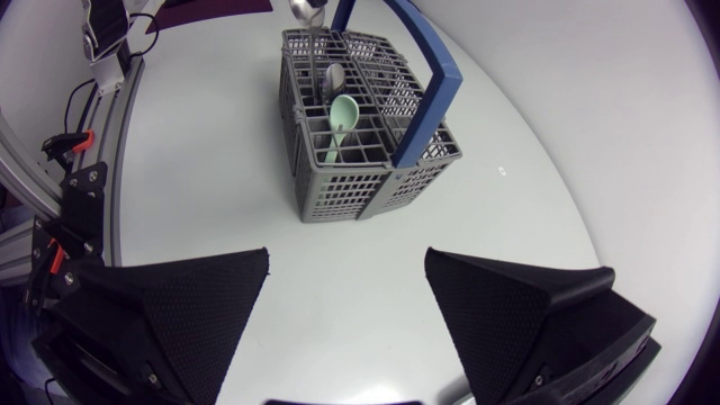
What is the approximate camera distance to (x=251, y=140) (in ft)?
1.06

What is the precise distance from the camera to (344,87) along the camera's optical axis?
23.6cm

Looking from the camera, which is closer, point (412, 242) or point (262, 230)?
point (262, 230)

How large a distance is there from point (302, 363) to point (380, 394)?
93mm

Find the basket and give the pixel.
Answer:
(360,124)

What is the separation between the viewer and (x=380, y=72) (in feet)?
0.88

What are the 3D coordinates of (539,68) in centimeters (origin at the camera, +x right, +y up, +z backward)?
(50.8, 32.6, -48.7)

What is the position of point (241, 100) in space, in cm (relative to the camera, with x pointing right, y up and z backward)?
(-16.6, 13.7, -35.2)

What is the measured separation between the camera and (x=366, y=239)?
0.973ft

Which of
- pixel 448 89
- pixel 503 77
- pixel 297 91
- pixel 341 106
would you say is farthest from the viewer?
pixel 503 77

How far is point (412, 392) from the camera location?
21.4 centimetres

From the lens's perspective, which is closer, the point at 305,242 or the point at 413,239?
the point at 305,242

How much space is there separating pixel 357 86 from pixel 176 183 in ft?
0.80

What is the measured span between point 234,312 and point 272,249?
0.644 ft

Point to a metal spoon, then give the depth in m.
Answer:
[335, 77], 0.202 m

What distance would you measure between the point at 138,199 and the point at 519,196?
60.9 centimetres

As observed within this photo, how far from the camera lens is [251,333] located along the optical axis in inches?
8.38

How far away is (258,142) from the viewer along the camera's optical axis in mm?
323

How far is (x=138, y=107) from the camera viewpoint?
29.9cm
